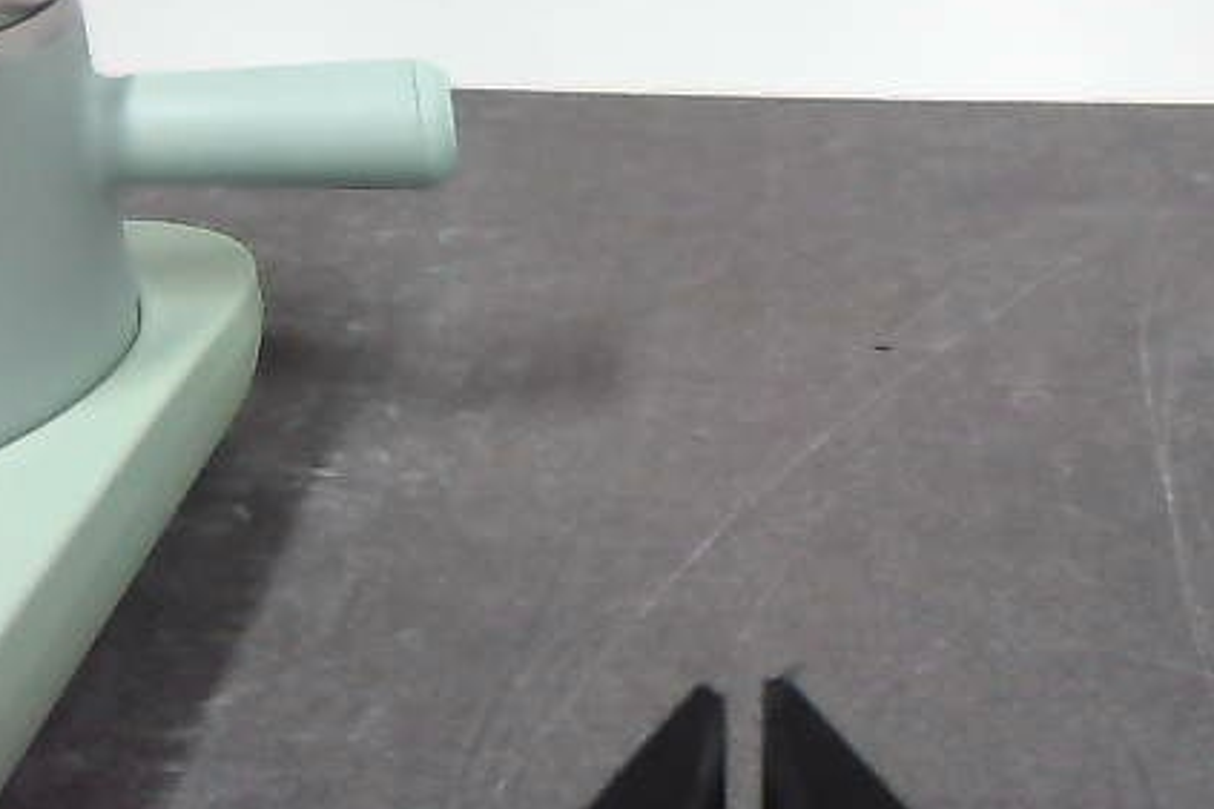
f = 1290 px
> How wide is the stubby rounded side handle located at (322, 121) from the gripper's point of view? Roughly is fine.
3 cm.
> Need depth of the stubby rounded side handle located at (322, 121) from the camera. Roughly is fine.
31 cm.
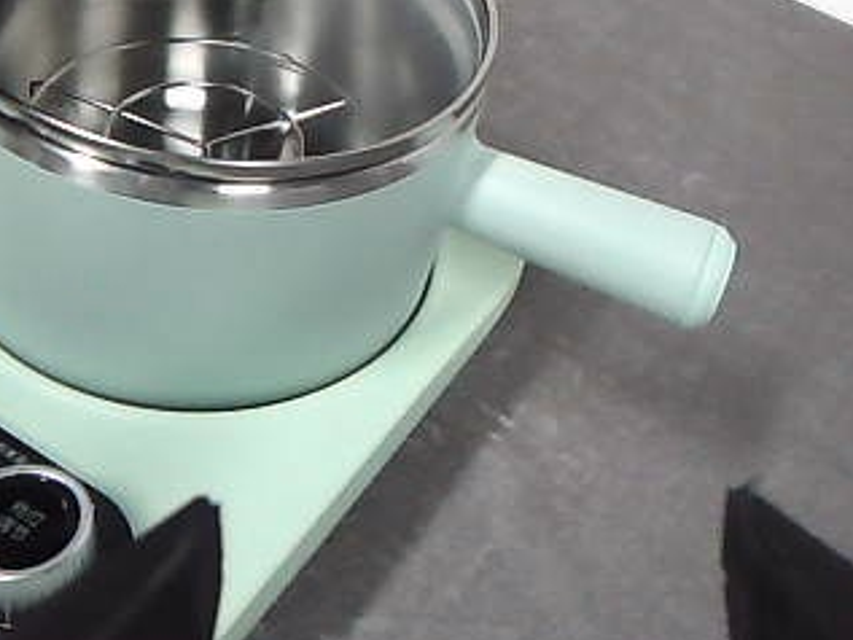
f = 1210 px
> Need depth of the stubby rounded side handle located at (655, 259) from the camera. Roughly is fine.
34 cm.
